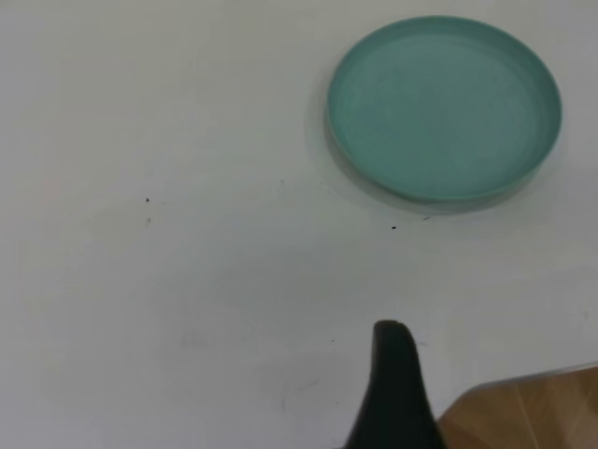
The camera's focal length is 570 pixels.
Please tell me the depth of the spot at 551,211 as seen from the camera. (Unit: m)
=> 0.465 meters
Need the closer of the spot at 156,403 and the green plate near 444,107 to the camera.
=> the spot at 156,403
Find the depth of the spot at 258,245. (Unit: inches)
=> 18.4 inches
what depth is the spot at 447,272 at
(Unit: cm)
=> 44.8 centimeters
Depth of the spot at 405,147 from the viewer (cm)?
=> 49.9 centimeters
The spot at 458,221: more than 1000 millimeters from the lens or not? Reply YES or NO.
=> NO
